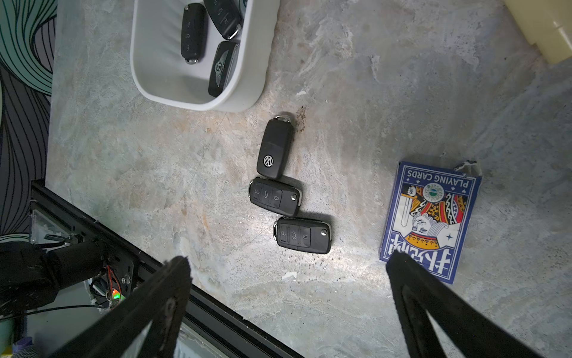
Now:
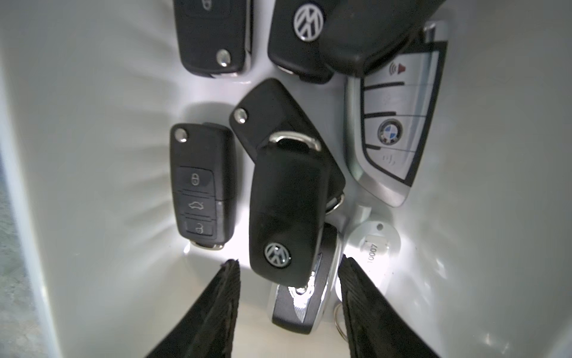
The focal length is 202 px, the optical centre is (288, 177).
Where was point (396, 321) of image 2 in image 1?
on the gripper
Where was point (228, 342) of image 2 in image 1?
on the gripper
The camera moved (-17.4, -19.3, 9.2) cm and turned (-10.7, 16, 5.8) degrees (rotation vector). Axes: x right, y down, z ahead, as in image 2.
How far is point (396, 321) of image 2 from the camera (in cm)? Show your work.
Same point in image 1: it moves with the camera, so can't triangulate
Depth by eye ≈ 6.1 cm
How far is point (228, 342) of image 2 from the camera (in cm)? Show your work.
Same point in image 1: it moves with the camera, so can't triangulate
Depth by eye ≈ 8.7 cm
